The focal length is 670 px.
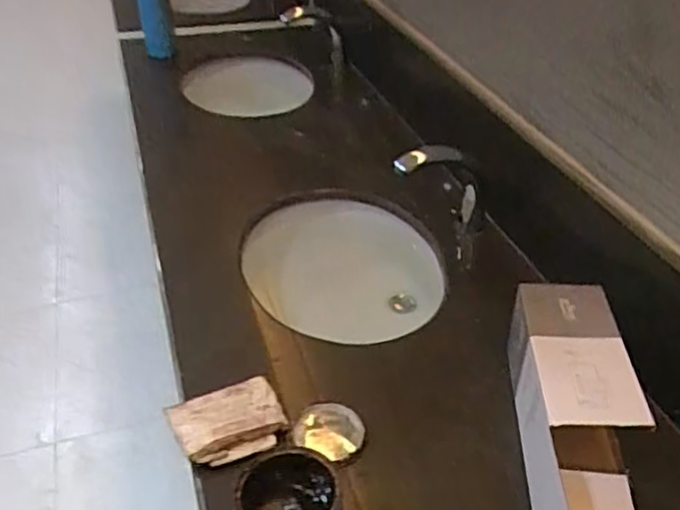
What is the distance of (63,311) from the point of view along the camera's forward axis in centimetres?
235.4

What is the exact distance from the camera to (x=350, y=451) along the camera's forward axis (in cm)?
81.9

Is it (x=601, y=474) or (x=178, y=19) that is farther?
(x=178, y=19)

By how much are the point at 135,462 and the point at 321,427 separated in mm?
1236

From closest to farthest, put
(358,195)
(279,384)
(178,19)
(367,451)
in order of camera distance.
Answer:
(367,451) → (279,384) → (358,195) → (178,19)

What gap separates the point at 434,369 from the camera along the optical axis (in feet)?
3.125

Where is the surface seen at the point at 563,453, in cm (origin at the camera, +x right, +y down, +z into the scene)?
(25.1, 22.3, 73.1)

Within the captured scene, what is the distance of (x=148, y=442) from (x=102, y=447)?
0.120m

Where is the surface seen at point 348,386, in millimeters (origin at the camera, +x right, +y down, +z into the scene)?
(12, 188, 963)

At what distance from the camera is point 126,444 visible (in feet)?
6.231

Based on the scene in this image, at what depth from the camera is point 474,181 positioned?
115.5 centimetres

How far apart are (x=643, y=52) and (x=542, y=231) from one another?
40.3 centimetres

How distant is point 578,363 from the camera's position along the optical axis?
752 mm

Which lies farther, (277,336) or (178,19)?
(178,19)

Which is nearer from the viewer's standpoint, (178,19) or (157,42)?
(157,42)

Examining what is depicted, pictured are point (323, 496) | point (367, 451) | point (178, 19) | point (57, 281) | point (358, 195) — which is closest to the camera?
point (323, 496)

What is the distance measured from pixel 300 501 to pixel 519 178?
0.703 meters

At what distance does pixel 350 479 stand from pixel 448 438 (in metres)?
0.143

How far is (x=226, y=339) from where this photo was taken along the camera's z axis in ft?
3.662

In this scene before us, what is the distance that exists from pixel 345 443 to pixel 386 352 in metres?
0.197

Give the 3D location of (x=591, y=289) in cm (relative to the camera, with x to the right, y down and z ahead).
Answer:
(33.0, 4.5, 85.7)

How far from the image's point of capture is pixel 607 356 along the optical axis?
2.459 ft

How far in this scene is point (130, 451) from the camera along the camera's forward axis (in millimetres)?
1898
